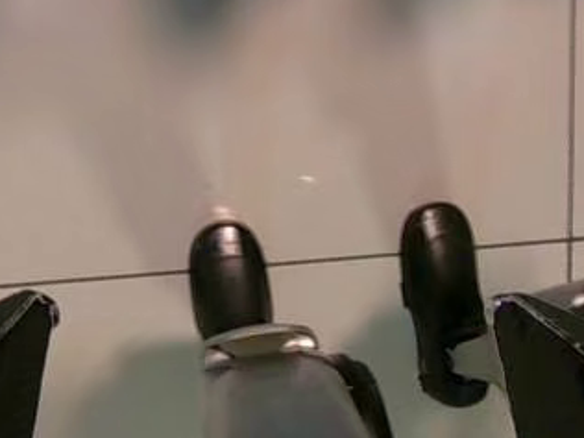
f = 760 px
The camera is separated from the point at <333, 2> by 26.0 inches.
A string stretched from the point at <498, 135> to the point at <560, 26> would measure 4.6 inches.
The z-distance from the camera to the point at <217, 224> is 25.8 inches.
